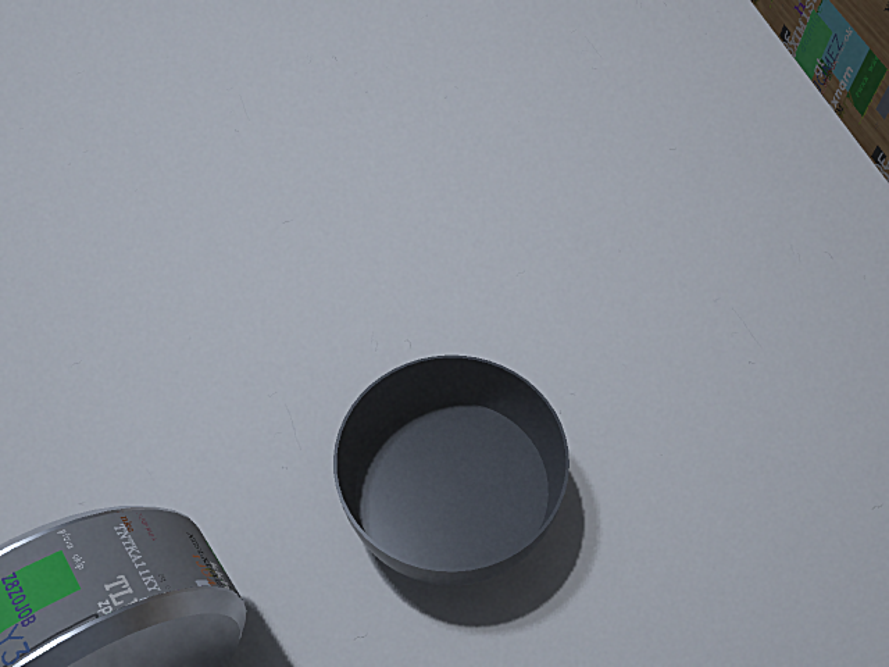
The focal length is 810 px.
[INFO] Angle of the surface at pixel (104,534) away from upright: 54 degrees
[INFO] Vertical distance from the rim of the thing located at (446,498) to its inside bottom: 2.5 centimetres
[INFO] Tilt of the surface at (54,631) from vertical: 77 degrees
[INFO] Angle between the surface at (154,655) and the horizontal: 90 degrees
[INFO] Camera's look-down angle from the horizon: 56 degrees
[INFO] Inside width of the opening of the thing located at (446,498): 7.1 centimetres
